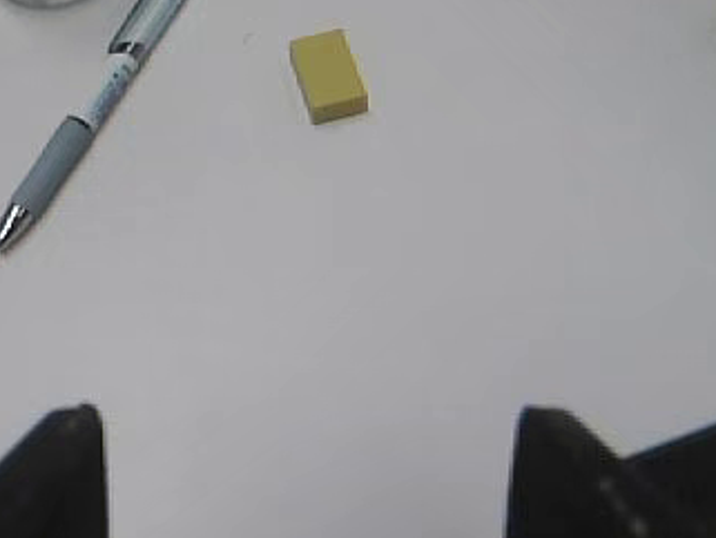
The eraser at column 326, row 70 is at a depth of sixteen inches.
